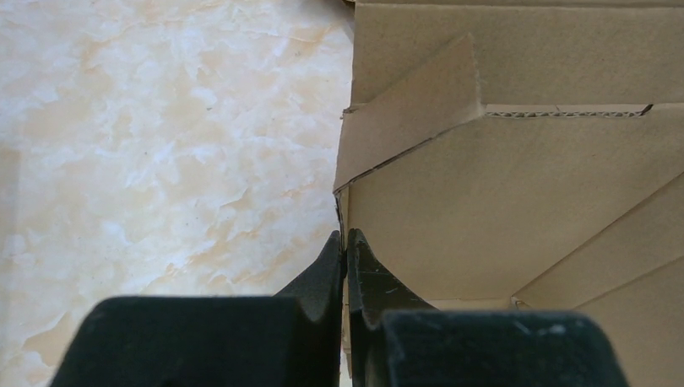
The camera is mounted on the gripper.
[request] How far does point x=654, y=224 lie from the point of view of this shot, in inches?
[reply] Approximately 6.1 in.
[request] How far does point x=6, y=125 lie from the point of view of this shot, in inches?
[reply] Approximately 11.7 in.
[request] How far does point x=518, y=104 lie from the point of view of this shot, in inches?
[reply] Approximately 4.3 in.
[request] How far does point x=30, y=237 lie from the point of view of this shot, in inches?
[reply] Approximately 10.5 in.
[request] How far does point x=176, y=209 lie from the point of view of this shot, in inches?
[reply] Approximately 11.2 in.
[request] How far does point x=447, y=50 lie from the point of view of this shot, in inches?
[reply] Approximately 3.7 in.
